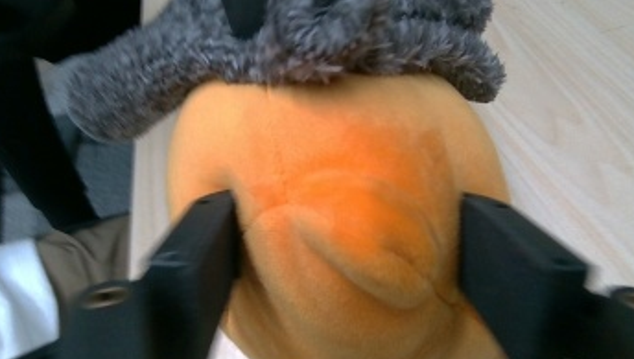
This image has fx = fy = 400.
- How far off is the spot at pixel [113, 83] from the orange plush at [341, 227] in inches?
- 3.7 in
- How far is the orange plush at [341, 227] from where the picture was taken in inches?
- 3.0 in
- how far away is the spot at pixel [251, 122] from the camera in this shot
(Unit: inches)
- 4.1 in
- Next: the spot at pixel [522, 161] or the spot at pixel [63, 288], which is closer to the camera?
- The spot at pixel [522, 161]
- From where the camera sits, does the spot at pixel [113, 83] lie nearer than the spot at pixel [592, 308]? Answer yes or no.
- No
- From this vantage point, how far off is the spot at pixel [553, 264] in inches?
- 2.6 in
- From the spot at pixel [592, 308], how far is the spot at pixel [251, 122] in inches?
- 3.2 in
